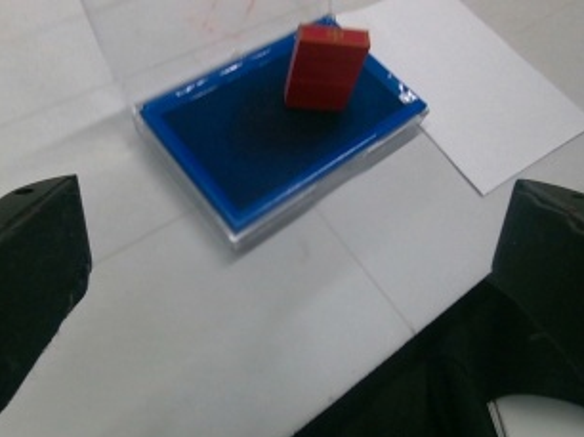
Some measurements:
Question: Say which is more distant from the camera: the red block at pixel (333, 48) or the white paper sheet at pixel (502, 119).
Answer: white paper sheet

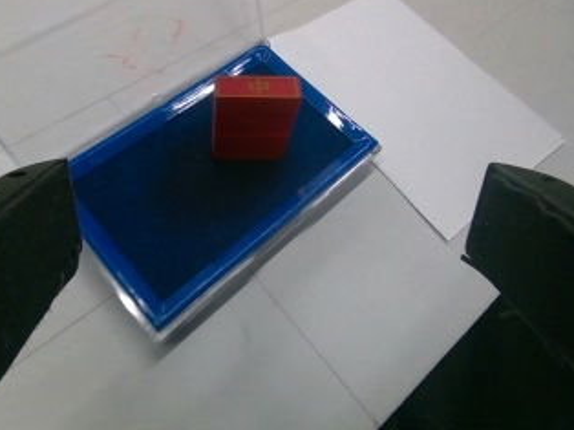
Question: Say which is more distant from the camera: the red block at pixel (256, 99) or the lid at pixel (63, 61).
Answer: lid

